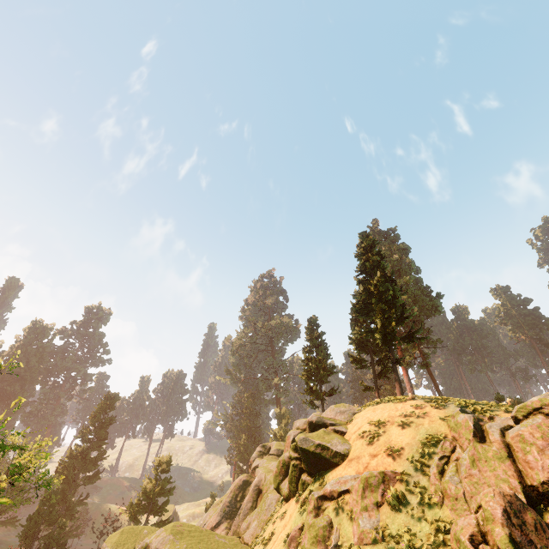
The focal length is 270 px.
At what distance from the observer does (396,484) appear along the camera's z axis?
1088cm

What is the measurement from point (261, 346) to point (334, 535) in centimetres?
6736

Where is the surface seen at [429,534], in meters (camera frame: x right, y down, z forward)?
(4.93, 8.29, 8.74)

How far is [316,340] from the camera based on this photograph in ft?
127

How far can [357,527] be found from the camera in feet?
33.6

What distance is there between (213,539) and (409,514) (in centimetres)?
1582

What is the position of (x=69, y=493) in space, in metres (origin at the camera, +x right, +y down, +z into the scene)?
(-31.95, 34.08, 42.69)

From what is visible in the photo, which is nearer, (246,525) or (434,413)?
(434,413)

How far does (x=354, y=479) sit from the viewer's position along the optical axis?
40.0 feet

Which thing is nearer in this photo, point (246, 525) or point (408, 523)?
point (408, 523)

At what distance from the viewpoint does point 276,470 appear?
18.1 meters

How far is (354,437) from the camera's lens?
14.7 metres

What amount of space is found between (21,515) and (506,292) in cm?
12978

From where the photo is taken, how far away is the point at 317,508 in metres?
12.2

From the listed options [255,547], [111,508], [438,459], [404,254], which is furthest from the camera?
[111,508]

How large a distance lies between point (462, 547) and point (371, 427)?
7.19m

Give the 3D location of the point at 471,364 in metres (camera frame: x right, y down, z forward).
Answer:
(51.59, 23.49, 71.94)

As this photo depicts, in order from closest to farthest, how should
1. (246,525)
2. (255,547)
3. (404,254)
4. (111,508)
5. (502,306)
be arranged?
1. (255,547)
2. (246,525)
3. (404,254)
4. (111,508)
5. (502,306)

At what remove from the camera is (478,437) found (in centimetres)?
1016

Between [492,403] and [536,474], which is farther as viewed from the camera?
[492,403]

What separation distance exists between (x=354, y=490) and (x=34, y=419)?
9978cm

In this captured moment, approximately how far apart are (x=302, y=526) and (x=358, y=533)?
3524 mm

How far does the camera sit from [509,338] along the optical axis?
229ft
